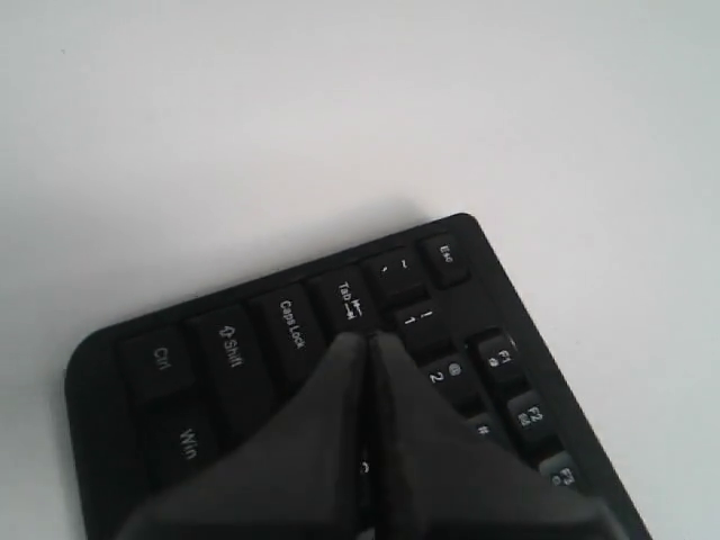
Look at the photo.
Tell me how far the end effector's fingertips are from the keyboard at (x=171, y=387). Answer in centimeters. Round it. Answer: 6 centimeters
